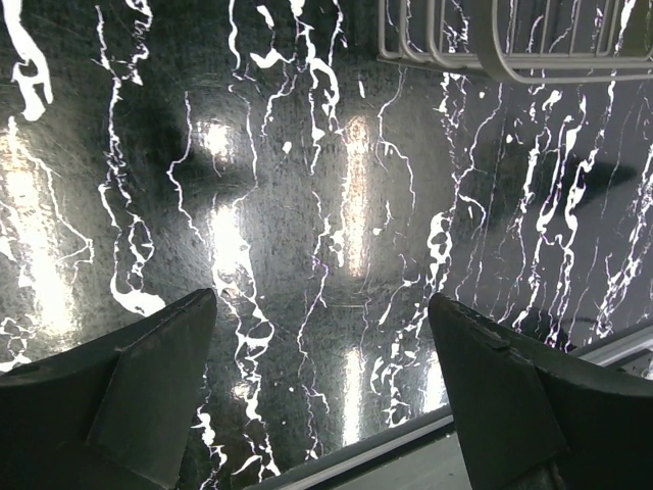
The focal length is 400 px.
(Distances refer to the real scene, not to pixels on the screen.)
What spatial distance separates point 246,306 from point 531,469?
0.203m

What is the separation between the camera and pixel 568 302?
0.443m

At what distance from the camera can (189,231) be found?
0.737ft

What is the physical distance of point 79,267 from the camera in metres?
0.204

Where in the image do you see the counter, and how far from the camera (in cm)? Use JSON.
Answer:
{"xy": [306, 205], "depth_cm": 25.3}

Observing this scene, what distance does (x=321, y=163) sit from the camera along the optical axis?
249mm

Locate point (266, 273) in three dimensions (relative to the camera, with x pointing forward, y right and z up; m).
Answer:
(0.256, -0.039, -0.016)

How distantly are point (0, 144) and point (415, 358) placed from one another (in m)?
0.319

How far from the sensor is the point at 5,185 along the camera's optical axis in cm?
17.9

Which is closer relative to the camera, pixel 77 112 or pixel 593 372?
pixel 593 372

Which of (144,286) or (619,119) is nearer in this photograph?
(144,286)

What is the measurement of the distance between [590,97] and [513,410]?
365 mm

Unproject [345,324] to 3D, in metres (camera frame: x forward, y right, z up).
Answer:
(0.301, 0.013, -0.057)

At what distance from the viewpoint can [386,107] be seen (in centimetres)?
25.7

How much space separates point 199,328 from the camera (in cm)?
12.9

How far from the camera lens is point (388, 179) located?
0.904 ft

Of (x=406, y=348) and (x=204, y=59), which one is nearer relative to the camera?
(x=204, y=59)

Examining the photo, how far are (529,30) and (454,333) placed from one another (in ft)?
0.902
